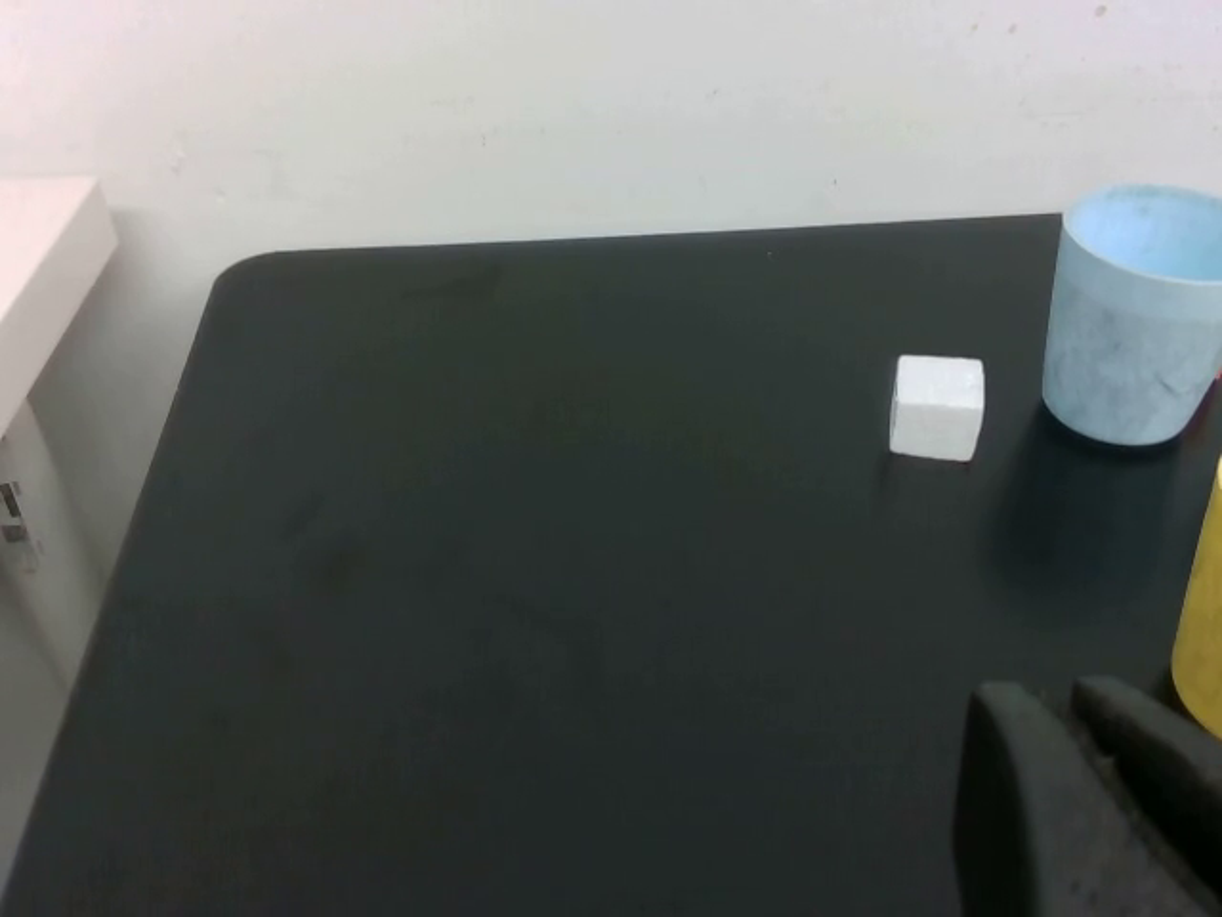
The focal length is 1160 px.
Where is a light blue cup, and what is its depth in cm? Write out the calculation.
Pixel: (1140, 316)
Opposite edges: (1132, 186), (1132, 446)
Span in pixels = 446 - 186 = 260 px
Real span ~ 10.8 cm
Depth = focal length * real span / span in pixels = 1160 * 10.8 / 260 = 48.2 cm
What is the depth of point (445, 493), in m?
0.478
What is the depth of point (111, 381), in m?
0.712
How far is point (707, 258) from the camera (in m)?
0.626
